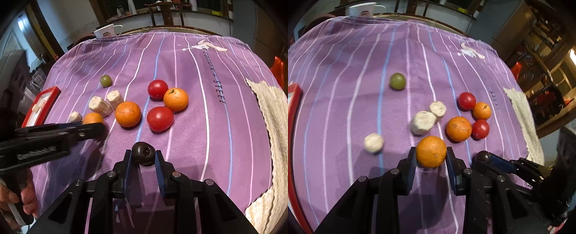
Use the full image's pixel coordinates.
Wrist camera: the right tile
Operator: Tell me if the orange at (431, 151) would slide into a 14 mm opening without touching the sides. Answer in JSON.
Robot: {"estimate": false}
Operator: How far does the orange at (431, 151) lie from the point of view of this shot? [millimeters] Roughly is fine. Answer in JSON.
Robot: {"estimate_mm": 108}
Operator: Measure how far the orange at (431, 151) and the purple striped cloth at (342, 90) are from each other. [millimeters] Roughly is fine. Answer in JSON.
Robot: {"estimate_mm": 168}
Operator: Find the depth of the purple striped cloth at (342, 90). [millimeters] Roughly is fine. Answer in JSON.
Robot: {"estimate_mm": 130}
